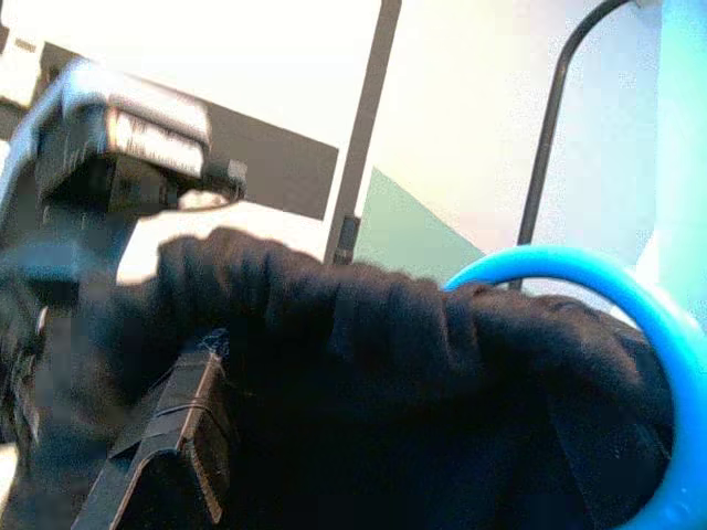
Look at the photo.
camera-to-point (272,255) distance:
8.7 centimeters.
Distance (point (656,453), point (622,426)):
0.8 centimeters.
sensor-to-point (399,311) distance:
7.7 centimeters.
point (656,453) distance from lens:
7.8 centimeters.
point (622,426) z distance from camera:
7.8 centimeters.
